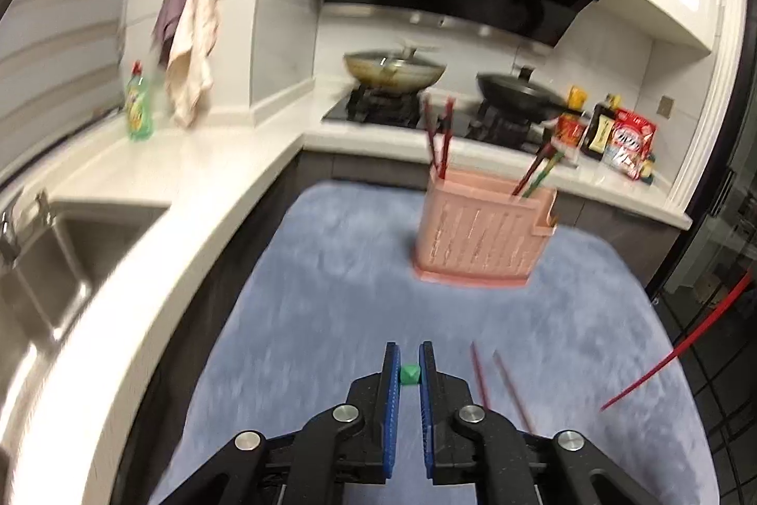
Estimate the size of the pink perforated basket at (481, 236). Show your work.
Real span ~ 15.9 cm
Edges: (475, 285), (497, 176)
Apparent span = sqrt((497 - 475)**2 + (285 - 176)**2) = 111 px
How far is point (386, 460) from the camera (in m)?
0.061
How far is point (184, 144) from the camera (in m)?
0.579
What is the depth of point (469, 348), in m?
0.369
